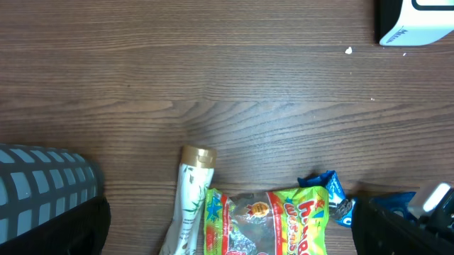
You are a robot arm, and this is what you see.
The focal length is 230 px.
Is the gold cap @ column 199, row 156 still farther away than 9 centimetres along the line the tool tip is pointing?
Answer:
yes
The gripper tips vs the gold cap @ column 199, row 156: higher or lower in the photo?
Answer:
lower
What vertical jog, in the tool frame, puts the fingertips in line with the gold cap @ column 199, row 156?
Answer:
9.4 centimetres down
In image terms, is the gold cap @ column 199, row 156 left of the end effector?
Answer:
yes
